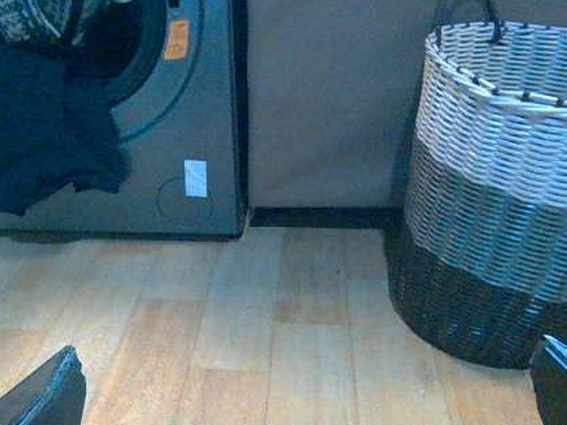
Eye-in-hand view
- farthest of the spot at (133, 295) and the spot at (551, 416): the spot at (133, 295)
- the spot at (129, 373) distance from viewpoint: 31.8 in
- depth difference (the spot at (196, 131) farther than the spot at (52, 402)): 34.3 in
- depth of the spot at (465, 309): 31.8 in
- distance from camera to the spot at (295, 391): 31.1 in
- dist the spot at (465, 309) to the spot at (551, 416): 29.5 in
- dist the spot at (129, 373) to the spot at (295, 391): 10.0 in
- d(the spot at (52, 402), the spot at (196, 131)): 35.2 in
